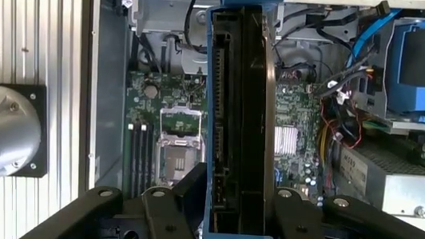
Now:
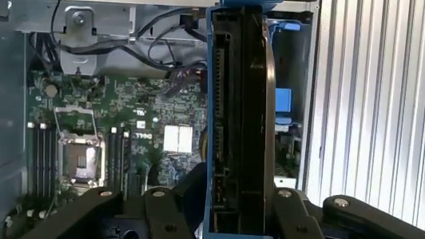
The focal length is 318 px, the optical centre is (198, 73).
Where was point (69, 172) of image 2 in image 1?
[167, 174]
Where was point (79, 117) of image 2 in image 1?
[178, 119]
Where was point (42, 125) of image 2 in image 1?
[143, 127]
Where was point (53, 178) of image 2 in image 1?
[150, 181]
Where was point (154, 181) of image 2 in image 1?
hidden
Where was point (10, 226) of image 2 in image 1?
hidden
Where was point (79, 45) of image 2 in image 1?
[202, 44]
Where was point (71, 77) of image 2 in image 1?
[171, 77]
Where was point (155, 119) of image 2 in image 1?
hidden
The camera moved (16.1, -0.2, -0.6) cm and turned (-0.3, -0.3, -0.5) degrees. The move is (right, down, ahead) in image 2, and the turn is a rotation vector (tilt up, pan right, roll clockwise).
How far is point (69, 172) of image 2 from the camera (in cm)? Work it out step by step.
In image 1: (167, 174)
Lens distortion: small
Without the rotation = (167, 174) rotated by (0.3, 0.3, 0.5) degrees = (168, 172)
Disparity in x = 168 - 69 = 99 px
Pixels from centre = 168 - 198 = -30 px
Depth = (focal length * move right - pixels from centre * move ahead) / disparity = (318 * 16.1 - (-30) * (-0.6)) / 99 = (5119.8 - 18) / 99 = 5101.8 / 99 = 51.5 cm
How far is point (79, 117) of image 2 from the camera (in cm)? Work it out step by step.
In image 1: (178, 119)
Lens distortion: small
Without the rotation = (178, 119) rotated by (0.3, 0.3, 0.5) degrees = (179, 117)
Disparity in x = 179 - 79 = 100 px
Pixels from centre = 179 - 198 = -19 px
Depth = (focal length * move right - pixels from centre * move ahead) / disparity = (318 * 16.1 - (-19) * (-0.6)) / 100 = (5119.8 - 11.4) / 100 = 5108.4 / 100 = 51.1 cm
